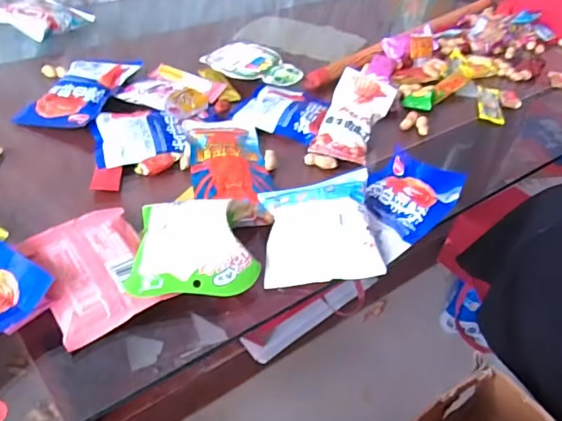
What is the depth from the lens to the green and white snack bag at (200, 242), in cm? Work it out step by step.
Opposite edges: (131, 267), (261, 267)
Real size parallel to the image plane: about 12.9 cm
Size in pixels = 261 - 131 = 130 px
Focal length: about 490 px
Depth = focal length * real size / size in pixels = 490 * 12.9 / 130 = 48.6 cm
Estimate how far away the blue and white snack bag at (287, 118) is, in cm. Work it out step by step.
Opposite edges: (246, 101), (320, 126)
Real size parallel to the image plane: about 11.3 cm
Size in pixels = sqrt((320 - 246)^2 + (126 - 101)^2) = 78 px
Depth = focal length * real size / size in pixels = 490 * 11.3 / 78 = 71.0 cm
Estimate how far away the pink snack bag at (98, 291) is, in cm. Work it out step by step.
Opposite edges: (65, 221), (120, 325)
Real size parallel to the image plane: about 11.5 cm
Size in pixels = sqrt((120 - 65)^2 + (325 - 221)^2) = 118 px
Depth = focal length * real size / size in pixels = 490 * 11.5 / 118 = 47.8 cm
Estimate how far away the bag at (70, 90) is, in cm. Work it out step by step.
Opposite edges: (13, 121), (141, 63)
Real size parallel to the image plane: about 20.2 cm
Size in pixels = sqrt((141 - 13)^2 + (121 - 63)^2) = 141 px
Depth = focal length * real size / size in pixels = 490 * 20.2 / 141 = 70.2 cm
